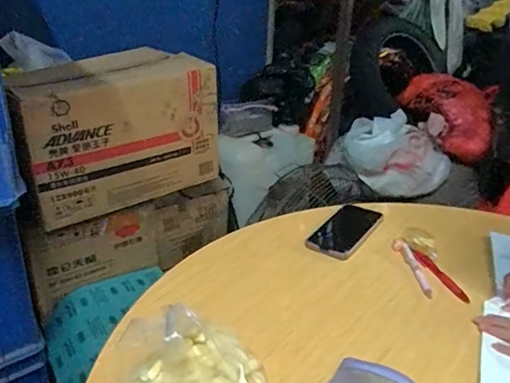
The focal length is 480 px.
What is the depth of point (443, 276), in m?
0.701
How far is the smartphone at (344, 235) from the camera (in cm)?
83.4
